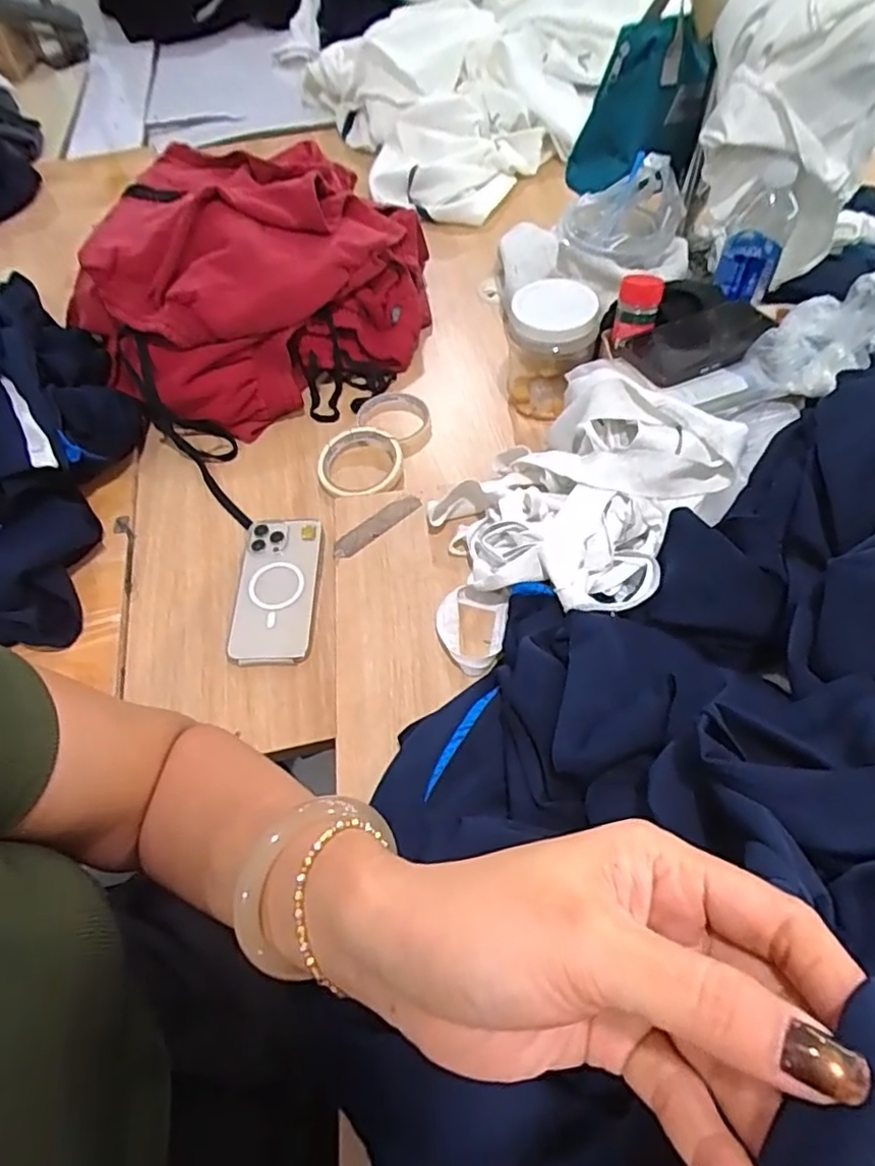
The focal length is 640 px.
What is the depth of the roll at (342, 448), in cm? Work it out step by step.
Edges: (317, 462), (402, 462)
True size across the view ≈ 9.5 cm
Size in the image = 402 - 317 = 85 px
Depth = focal length × true size / size in the image = 640 × 9.5 / 85 = 71.5 cm
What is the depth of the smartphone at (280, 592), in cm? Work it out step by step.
Edges: (285, 520), (266, 664)
True size across the view ≈ 14.3 cm
Size in the image = √((285 - 266)² + (664 - 520)²) = 145 px
Depth = focal length × true size / size in the image = 640 × 14.3 / 145 = 63.1 cm
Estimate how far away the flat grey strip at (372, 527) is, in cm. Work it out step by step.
Edges: (334, 557), (418, 498)
True size across the view ≈ 10.1 cm
Size in the image = √((418 - 334)² + (557 - 498)²) = 103 px
Depth = focal length × true size / size in the image = 640 × 10.1 / 103 = 62.8 cm
